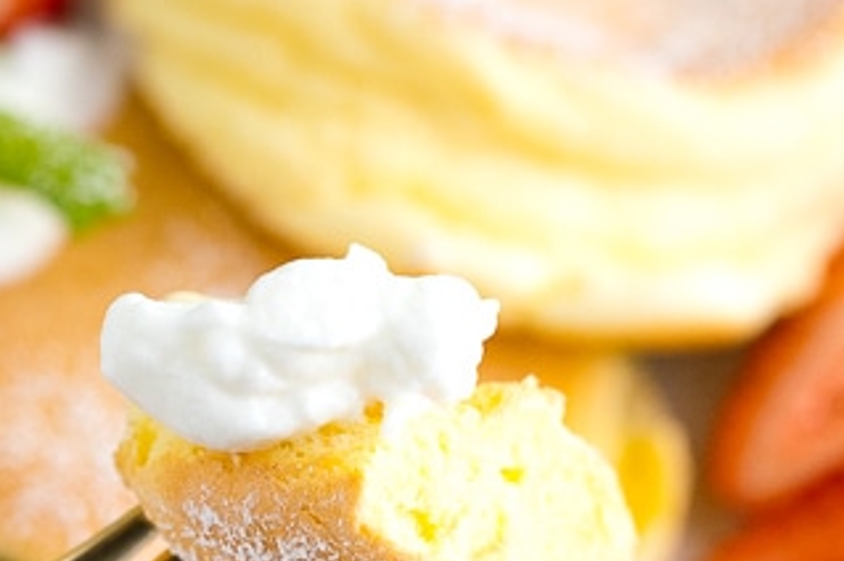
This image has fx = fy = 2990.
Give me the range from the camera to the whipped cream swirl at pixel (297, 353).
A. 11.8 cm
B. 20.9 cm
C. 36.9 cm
B

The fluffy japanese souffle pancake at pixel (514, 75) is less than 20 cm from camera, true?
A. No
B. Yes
A

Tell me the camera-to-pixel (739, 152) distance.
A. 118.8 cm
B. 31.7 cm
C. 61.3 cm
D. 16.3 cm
B

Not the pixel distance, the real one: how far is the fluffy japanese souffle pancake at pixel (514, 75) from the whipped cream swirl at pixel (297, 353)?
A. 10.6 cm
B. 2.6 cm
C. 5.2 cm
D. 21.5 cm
A

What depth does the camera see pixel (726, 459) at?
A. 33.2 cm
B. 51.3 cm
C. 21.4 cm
A

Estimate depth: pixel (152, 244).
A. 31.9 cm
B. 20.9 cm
A

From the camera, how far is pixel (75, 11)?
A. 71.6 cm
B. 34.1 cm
B

